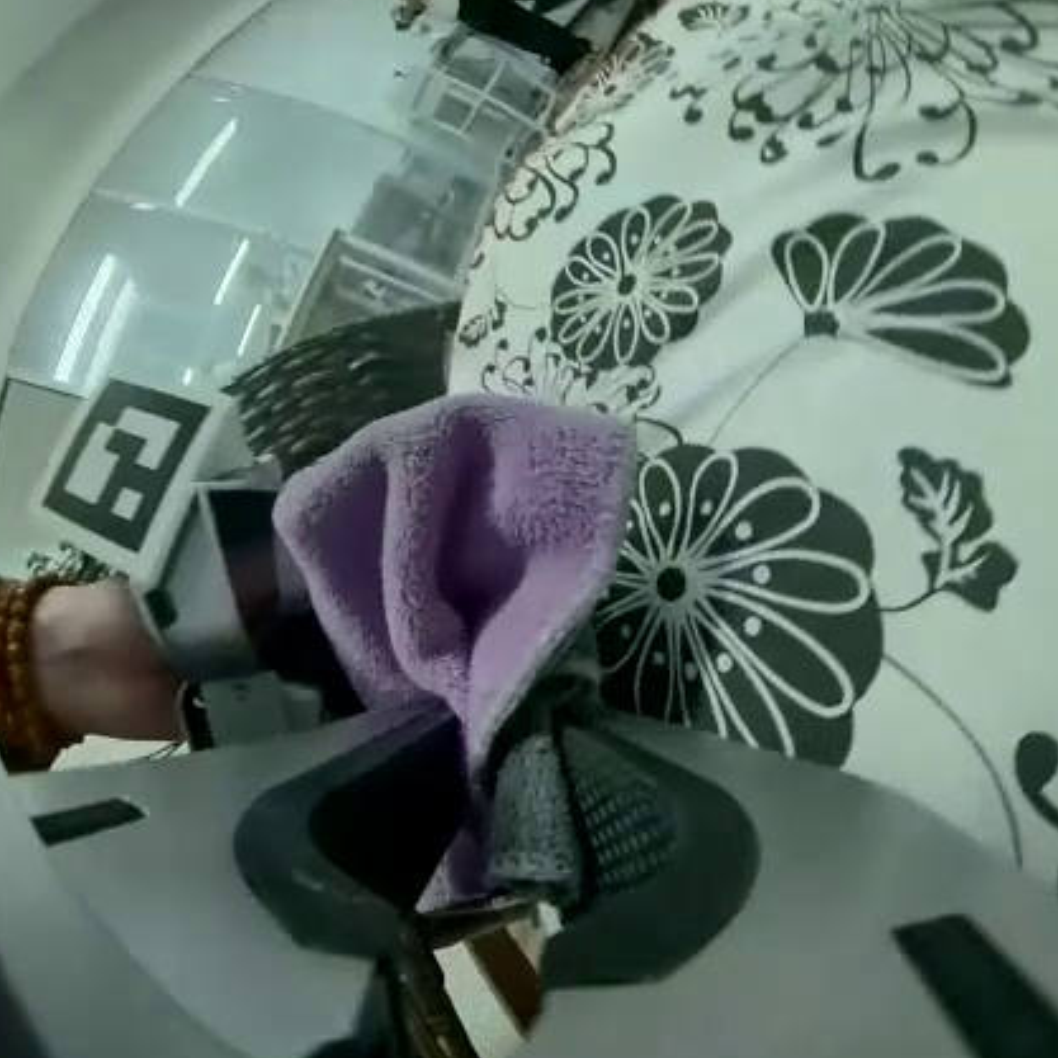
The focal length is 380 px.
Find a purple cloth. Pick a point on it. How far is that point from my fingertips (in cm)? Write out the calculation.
Where the fingertips would meet: at (475, 687), depth ≈ 10.7 cm
Purple cloth: at (452, 541), depth ≈ 9.5 cm
Forward = object depth − fingertip depth = 9.5 − 10.7 = -1.2 cm
Right of the fingertips ≈ -0.5 cm
Down from the fingertips ≈ -4.4 cm
Straight-line distance = √(forward² + right² + down²) = √((-1.2)² + (-0.5)² + (-4.4)²) = 4.6 cm
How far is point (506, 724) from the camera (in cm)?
8.6
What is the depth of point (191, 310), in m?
1.636
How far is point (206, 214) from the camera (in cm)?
154.4
